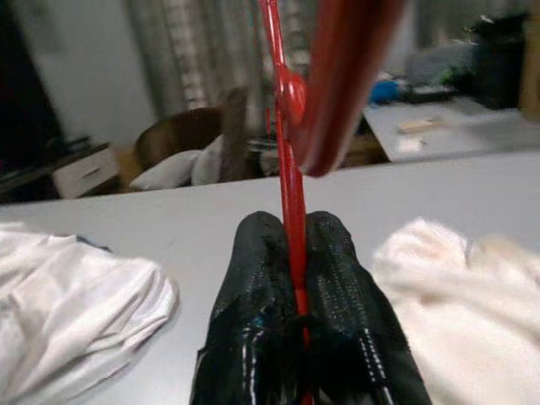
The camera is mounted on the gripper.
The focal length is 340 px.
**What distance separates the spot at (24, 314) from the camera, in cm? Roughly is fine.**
32

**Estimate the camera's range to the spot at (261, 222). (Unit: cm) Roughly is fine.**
8

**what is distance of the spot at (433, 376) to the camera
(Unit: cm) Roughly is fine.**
20

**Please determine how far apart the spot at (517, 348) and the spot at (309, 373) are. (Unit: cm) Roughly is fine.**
21

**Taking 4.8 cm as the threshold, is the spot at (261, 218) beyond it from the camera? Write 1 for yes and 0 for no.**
1

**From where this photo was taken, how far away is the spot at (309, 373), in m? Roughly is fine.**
0.06

